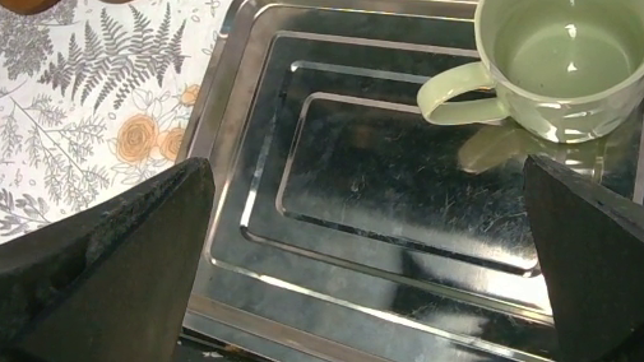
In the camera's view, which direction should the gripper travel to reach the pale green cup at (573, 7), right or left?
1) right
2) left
1
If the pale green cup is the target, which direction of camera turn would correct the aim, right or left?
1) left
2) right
2
